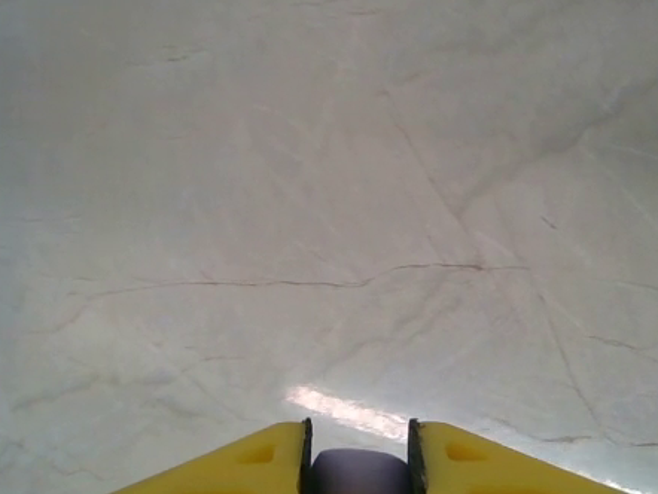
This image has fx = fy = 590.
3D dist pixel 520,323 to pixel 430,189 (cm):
4.6
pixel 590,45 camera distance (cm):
14.5
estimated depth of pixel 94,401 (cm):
25.2
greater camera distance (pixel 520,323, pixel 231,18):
pixel 231,18
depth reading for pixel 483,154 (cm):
16.1
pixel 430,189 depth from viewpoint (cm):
17.0
